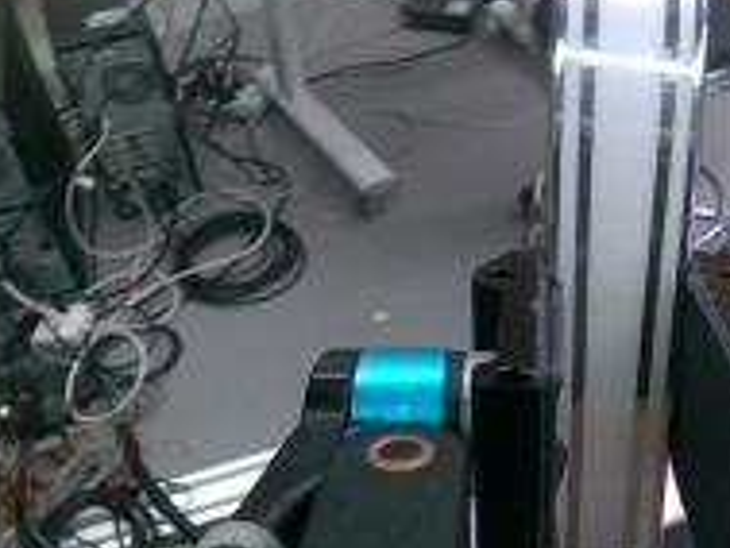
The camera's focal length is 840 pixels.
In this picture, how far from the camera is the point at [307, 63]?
I'd say 6.7ft.
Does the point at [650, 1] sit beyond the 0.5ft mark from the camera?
no
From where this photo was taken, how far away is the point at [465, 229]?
It's about 5.0ft away.
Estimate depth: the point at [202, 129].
Around 6.0ft.
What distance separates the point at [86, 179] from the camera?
4.7ft or so.
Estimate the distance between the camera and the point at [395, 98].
Close to 6.2ft.
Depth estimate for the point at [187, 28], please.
7.0ft, roughly.
